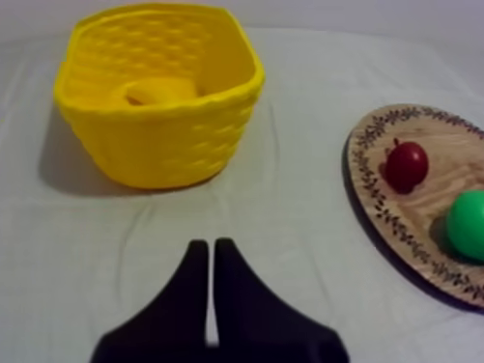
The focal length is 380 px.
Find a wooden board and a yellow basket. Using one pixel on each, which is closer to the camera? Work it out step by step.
Wooden board: at (456, 154), depth ≈ 43.7 cm
Yellow basket: at (170, 154), depth ≈ 33.5 cm
Comparison: 33.5 < 43.7
Closer: yellow basket
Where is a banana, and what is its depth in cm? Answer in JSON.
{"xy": [156, 91], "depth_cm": 49.5}
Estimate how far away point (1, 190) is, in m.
0.38
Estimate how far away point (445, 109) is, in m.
0.52
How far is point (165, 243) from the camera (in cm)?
34.1
